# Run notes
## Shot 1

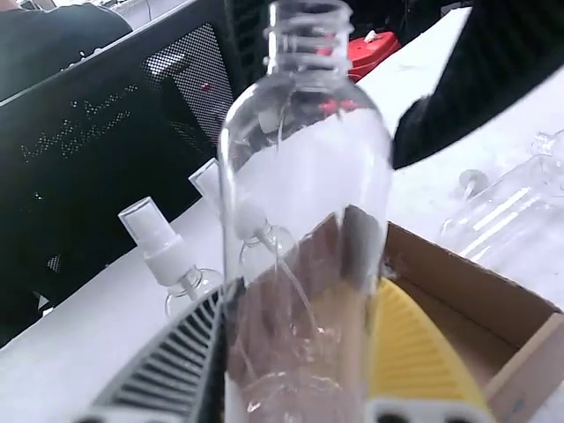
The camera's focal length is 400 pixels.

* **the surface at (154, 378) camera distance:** 8.6cm
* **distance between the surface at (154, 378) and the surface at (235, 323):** 2.5cm
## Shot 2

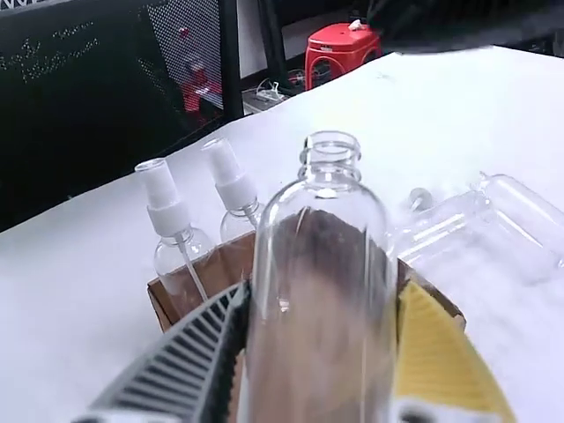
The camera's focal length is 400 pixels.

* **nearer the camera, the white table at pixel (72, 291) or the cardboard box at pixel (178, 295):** The cardboard box
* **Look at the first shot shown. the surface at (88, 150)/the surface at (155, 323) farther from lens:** The surface at (88, 150)
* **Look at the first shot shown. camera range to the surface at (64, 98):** 47.3cm
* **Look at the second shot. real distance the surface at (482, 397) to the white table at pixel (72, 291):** 37.9cm
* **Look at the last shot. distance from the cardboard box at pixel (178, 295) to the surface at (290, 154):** 28.7cm
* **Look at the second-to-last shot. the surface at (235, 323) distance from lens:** 10.5cm
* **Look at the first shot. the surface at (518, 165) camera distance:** 34.3cm
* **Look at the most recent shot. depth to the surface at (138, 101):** 60.5cm
